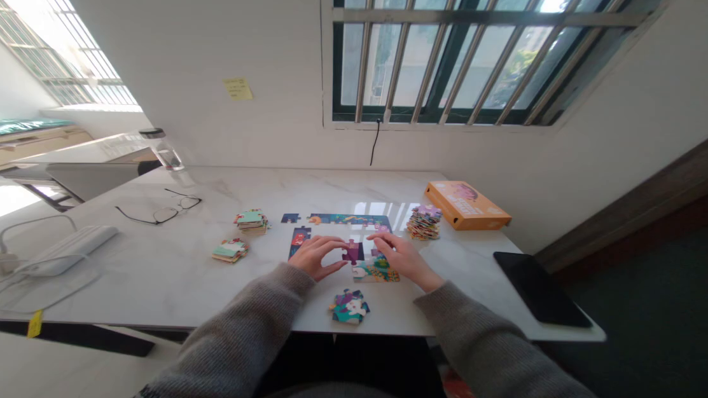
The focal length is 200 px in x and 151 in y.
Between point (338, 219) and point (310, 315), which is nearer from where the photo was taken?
point (310, 315)

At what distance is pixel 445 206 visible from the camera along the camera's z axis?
0.610 m

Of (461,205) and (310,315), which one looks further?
(461,205)

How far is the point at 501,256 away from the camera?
0.493m

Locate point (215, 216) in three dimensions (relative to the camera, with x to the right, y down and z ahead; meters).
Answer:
(-0.409, 0.068, 0.555)

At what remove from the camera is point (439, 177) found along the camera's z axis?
2.859 feet

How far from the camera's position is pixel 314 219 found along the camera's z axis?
560mm

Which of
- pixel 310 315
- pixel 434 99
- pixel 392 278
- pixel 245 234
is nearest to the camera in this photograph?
pixel 310 315

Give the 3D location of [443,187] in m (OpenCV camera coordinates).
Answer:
(0.282, -0.051, 0.669)

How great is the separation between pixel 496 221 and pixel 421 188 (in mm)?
280

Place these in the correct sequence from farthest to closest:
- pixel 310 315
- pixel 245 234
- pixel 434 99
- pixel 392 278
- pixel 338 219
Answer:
pixel 434 99 > pixel 338 219 > pixel 245 234 > pixel 392 278 > pixel 310 315

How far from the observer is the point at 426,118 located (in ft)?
2.736

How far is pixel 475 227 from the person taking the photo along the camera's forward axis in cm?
55.6

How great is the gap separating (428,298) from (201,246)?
491 millimetres

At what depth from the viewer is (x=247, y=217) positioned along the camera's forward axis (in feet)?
1.516

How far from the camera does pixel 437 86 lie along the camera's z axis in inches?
30.06

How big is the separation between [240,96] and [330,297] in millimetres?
821

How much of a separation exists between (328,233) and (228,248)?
9.17 inches

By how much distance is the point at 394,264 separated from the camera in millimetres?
372

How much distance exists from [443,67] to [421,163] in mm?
445

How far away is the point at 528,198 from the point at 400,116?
68.4 cm

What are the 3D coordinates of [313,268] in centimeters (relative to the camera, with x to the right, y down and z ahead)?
(-7.2, 16.1, 34.7)

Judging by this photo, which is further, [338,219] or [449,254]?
[338,219]
